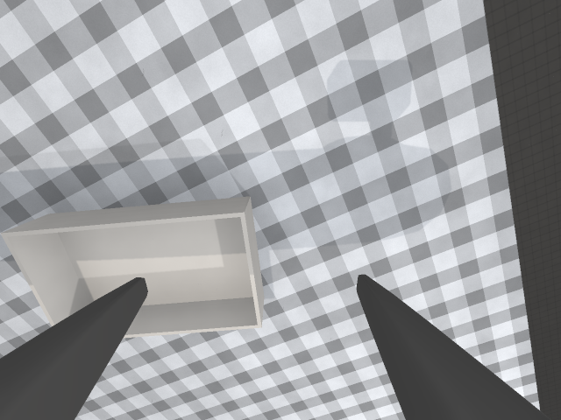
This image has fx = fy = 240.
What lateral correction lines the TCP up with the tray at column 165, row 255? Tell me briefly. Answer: Maybe 9.7 centimeters left.
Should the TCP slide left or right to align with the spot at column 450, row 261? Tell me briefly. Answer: right
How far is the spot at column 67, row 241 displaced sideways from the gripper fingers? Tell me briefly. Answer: Should be 18.5 centimeters left.
